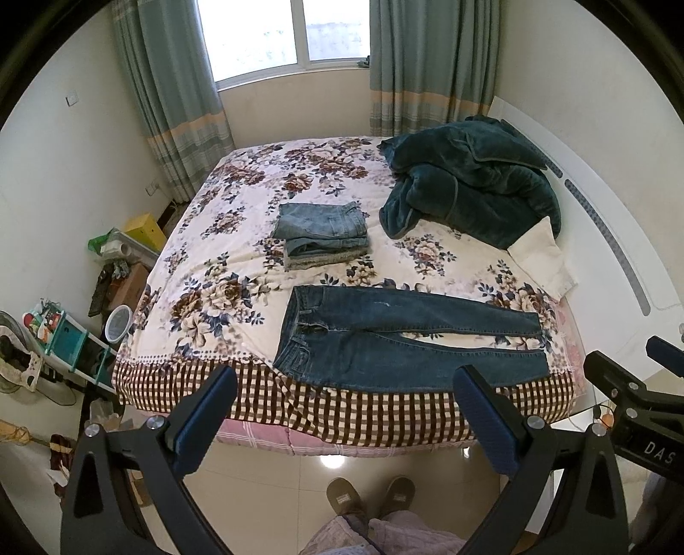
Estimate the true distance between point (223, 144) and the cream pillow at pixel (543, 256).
2323 millimeters.

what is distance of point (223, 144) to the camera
1692 millimeters.

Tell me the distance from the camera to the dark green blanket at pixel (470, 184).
962 millimeters.

